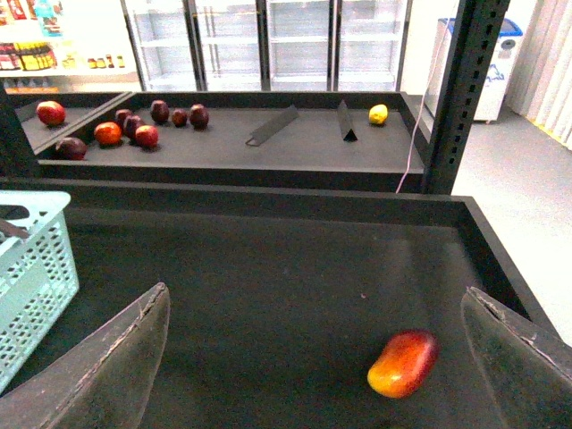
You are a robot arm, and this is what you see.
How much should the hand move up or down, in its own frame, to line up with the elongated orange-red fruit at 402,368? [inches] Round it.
Go 13 in down.

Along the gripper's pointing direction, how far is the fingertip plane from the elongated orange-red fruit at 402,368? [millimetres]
The elongated orange-red fruit at 402,368 is 222 mm ahead.

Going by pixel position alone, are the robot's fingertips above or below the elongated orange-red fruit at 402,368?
The robot's fingertips appear above the elongated orange-red fruit at 402,368 in the image.

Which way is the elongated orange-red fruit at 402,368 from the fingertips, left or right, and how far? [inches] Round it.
Around 6 in to the right.

